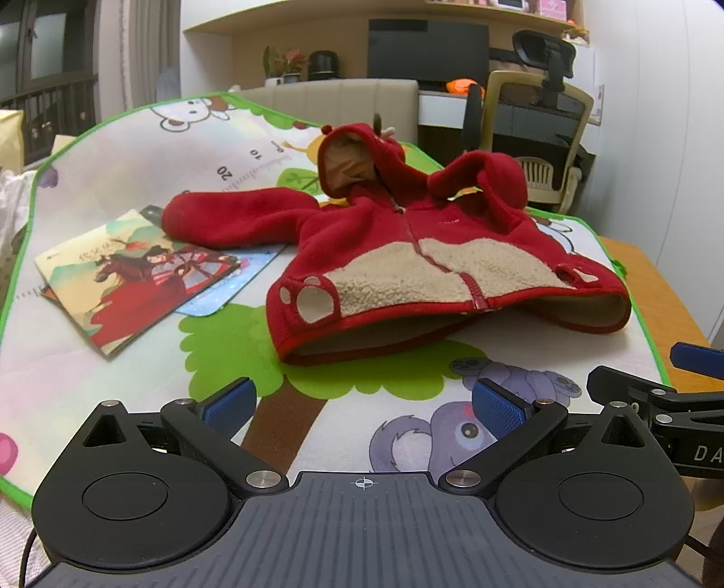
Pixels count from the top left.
Please tell me whether the play mat near (136, 149) or the spot at (398, 365) is farther from the camera. Answer: play mat near (136, 149)
Guess how far the picture book near (131, 281) is from the lens. Use cm. Answer: 34.9
Find the real distance, not the image one, between the picture book near (131, 281) and the play mat near (136, 149). Use cm. Answer: 34.1
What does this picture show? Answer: A red hooded jacket with beige fleece parts and some picture books lie on a colourful cartoon play mat in a room, with a black gripper in the foreground.
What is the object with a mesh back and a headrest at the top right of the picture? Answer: It is an office chair.
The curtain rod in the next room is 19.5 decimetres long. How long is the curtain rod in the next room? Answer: The curtain rod in the next room is 19.5 decimetres long.
